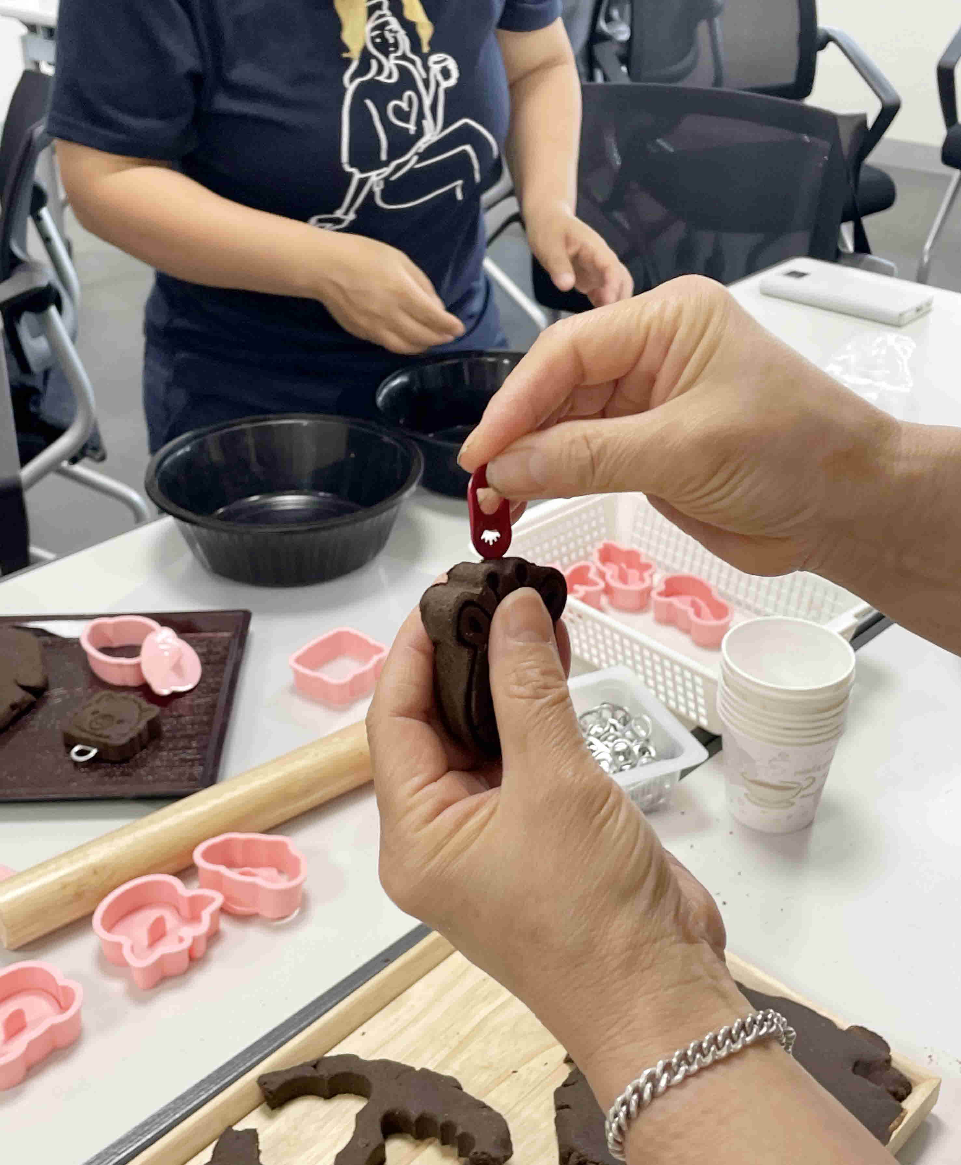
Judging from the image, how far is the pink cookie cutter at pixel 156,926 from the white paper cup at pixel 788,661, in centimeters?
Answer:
About 34.6 cm.
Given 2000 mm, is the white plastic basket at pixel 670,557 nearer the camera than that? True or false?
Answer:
True.
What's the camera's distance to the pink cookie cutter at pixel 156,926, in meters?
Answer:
About 0.816 m.
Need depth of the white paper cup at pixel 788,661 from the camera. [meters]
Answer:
About 0.877 m.
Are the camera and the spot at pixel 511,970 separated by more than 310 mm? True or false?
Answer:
True.
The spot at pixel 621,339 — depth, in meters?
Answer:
About 0.799 m.
